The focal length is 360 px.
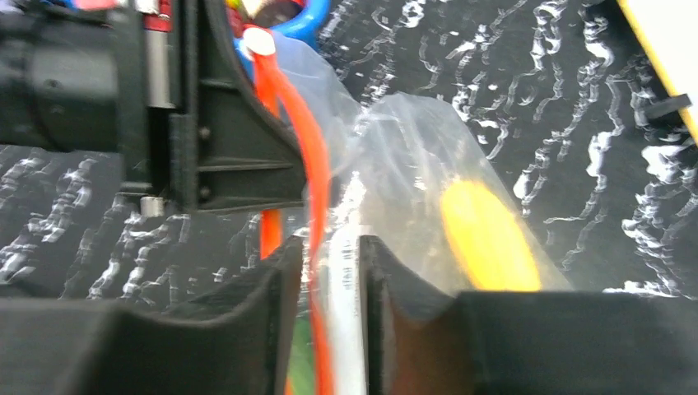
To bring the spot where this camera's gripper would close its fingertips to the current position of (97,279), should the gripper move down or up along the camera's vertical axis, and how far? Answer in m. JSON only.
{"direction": "down", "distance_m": 0.071}

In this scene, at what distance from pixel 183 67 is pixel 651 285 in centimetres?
38.7

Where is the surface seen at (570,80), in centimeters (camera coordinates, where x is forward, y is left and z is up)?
(38.4, -23.9, 13.1)

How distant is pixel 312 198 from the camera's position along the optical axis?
193 millimetres

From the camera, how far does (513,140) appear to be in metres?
0.371

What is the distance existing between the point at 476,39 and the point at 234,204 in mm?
373

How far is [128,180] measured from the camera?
148 millimetres

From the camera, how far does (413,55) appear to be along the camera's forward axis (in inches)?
16.92

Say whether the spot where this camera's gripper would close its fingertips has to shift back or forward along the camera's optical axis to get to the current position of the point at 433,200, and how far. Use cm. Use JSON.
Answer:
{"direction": "forward", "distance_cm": 20.4}

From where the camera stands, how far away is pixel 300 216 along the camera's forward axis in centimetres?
38.2

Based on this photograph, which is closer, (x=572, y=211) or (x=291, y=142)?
(x=291, y=142)

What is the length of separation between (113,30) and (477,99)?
1.159 ft

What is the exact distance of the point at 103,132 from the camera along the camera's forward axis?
0.151m

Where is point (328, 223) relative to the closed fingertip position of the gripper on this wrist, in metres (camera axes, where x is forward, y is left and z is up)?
(0.049, 0.004, 0.005)

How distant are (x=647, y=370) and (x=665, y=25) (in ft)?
1.517

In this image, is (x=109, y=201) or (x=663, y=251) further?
(x=109, y=201)

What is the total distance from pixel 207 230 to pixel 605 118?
1.434 feet

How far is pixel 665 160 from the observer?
33.8 centimetres

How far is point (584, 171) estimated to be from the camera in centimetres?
34.7

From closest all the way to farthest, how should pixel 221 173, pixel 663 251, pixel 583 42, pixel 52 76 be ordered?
1. pixel 52 76
2. pixel 221 173
3. pixel 663 251
4. pixel 583 42

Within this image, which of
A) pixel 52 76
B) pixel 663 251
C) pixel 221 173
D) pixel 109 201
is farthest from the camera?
pixel 109 201

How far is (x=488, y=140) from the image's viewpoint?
376 mm

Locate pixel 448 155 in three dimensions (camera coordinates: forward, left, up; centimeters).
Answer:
(37.3, -10.3, 4.8)

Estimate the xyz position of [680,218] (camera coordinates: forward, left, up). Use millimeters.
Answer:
(318, -298, -16)

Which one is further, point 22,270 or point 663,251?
point 22,270

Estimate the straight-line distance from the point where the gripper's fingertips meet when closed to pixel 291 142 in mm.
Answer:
59

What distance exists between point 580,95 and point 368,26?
26.1cm
